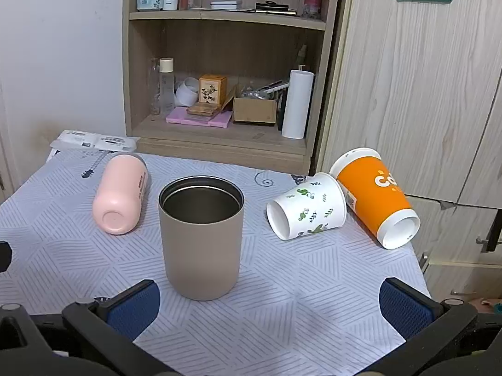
**If the image were flipped left-to-right, on which side of the taupe cup located at <199, 210> would the orange paper cup located at <373, 196> be, right or left?**
left

**Scanning the image column by column from right to left, which do you reach first, the taupe cup located at <199, 210> or the orange paper cup located at <373, 196>?**
the orange paper cup

